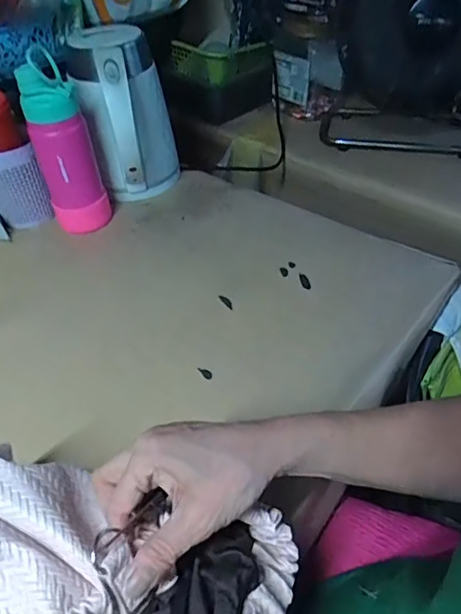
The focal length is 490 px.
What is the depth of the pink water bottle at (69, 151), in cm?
64.2
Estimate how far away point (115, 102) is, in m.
0.64
